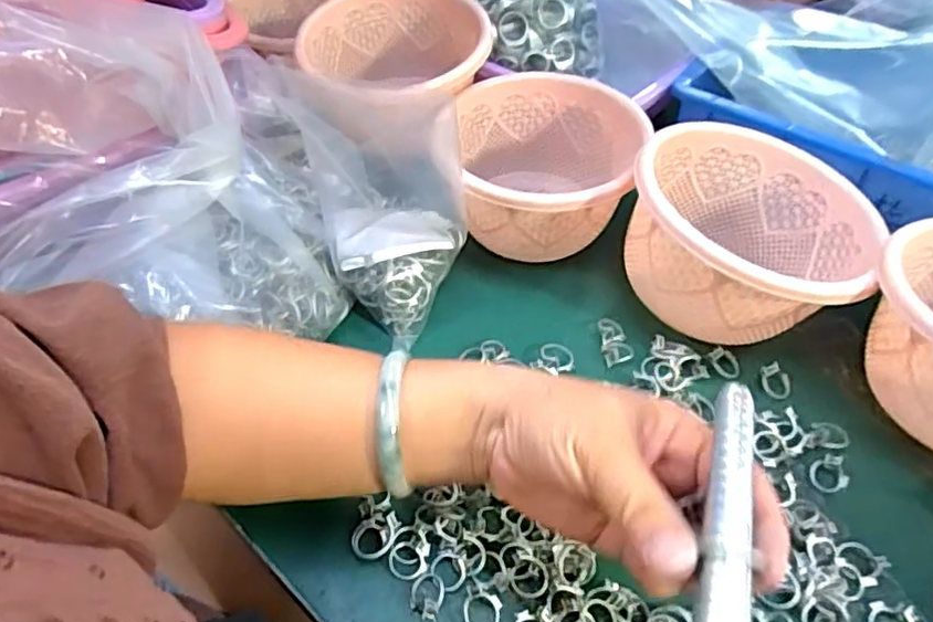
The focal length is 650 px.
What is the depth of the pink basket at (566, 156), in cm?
48.1
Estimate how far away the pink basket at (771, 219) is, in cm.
41.7
